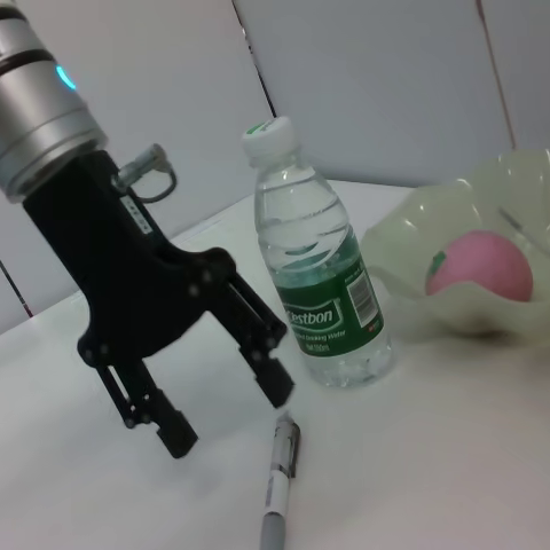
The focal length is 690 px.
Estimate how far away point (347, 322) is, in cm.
43.6
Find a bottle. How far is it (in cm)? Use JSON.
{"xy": [307, 241], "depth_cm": 42.0}
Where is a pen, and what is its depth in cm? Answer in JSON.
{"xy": [287, 438], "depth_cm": 42.5}
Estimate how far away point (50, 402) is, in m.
0.616
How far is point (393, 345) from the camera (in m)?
0.487
